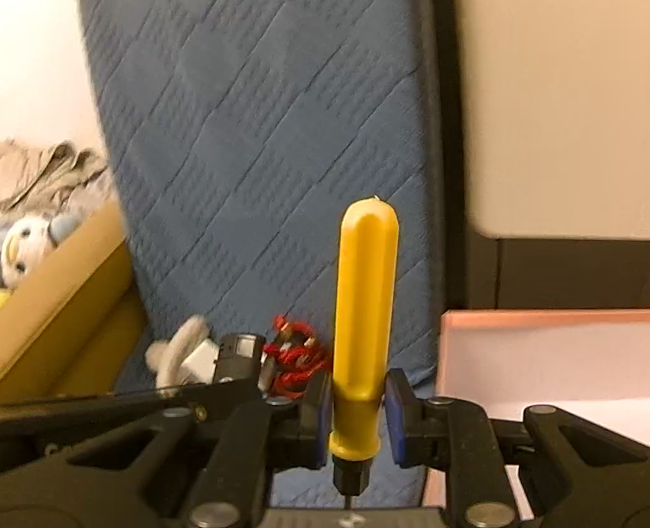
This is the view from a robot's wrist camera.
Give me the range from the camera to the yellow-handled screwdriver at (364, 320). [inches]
I'd say 4.4 inches.
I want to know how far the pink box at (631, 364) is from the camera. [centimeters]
The depth is 35.5 centimeters.
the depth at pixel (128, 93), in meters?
Roughly 0.422 meters from the viewpoint.
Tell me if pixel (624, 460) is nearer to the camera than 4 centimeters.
No.
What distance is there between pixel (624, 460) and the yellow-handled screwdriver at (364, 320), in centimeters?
Looks like 6.6 centimeters.
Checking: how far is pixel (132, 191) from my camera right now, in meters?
Pixel (132, 191) sits about 0.475 meters away.
